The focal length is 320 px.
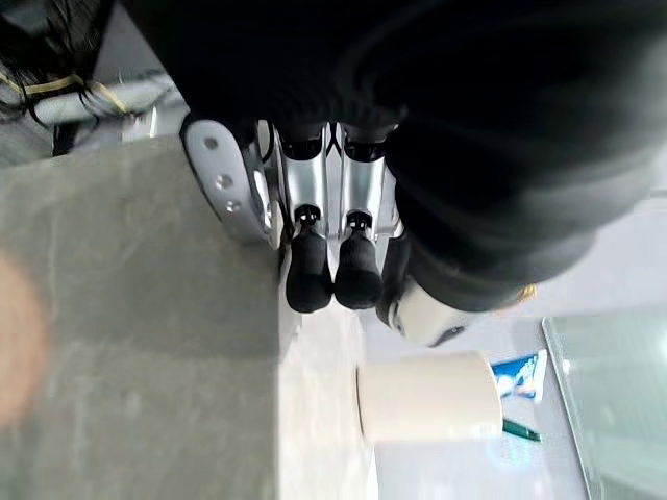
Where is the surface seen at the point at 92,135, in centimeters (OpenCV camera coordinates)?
(-51.7, -28.1, 66.6)

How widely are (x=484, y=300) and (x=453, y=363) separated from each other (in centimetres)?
24.3

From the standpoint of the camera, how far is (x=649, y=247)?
1.850ft

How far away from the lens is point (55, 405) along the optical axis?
0.121m

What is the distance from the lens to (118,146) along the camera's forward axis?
15.7cm

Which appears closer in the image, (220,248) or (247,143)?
(247,143)

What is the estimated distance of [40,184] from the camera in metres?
0.155

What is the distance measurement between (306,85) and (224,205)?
50 mm

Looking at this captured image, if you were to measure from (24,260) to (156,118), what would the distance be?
702 millimetres

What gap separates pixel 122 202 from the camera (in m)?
0.145

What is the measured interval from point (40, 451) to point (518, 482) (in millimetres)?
569

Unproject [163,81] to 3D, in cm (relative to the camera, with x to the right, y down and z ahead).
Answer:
(-38.2, -40.6, 68.9)

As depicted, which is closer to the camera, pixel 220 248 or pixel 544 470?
pixel 220 248

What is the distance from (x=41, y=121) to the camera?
632 mm

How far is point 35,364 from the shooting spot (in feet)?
0.414

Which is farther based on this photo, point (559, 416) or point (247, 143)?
point (559, 416)

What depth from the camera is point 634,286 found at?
1.782ft

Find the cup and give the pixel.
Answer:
(427, 396)
